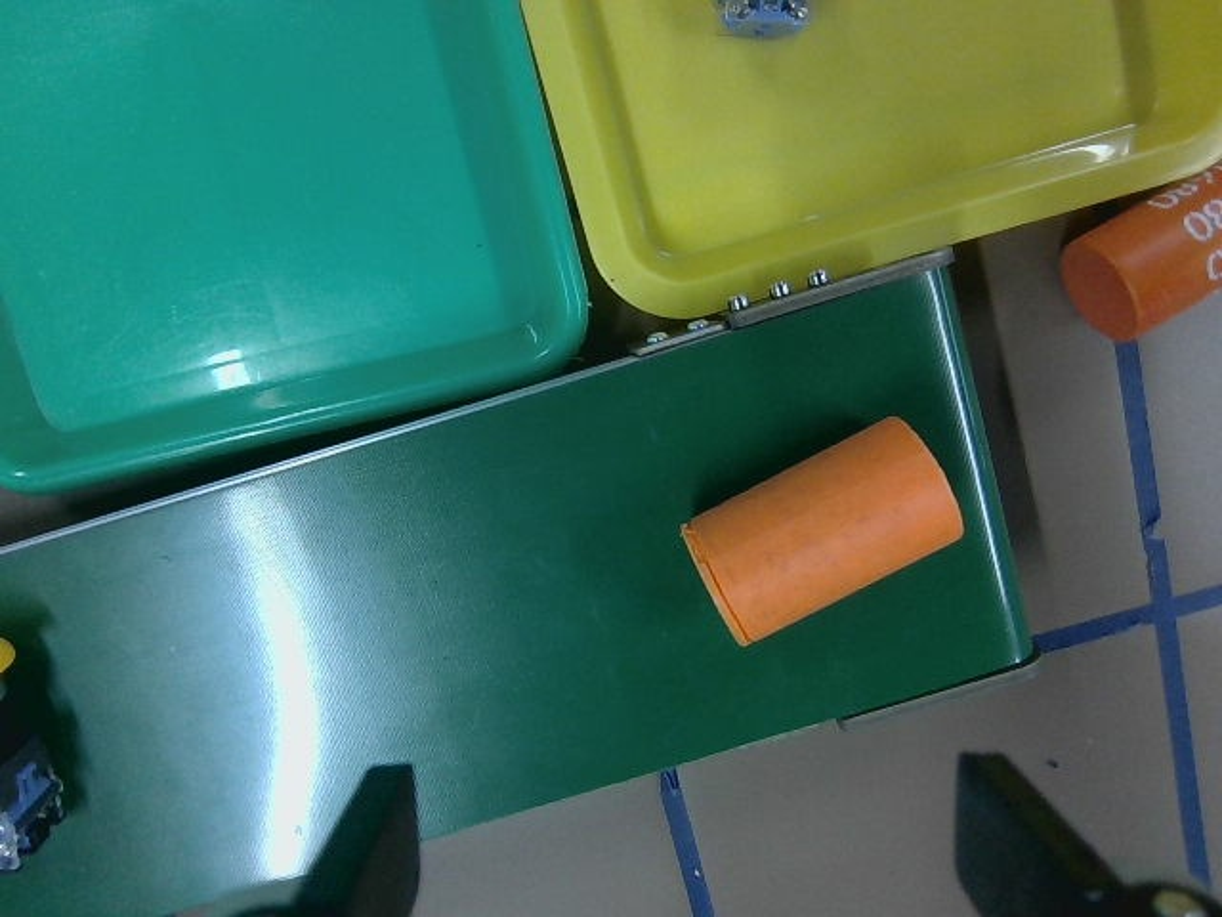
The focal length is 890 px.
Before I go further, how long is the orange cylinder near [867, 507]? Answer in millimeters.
85

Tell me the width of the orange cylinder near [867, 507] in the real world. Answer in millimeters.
46

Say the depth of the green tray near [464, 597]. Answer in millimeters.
316

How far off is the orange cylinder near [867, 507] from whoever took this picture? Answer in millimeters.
289

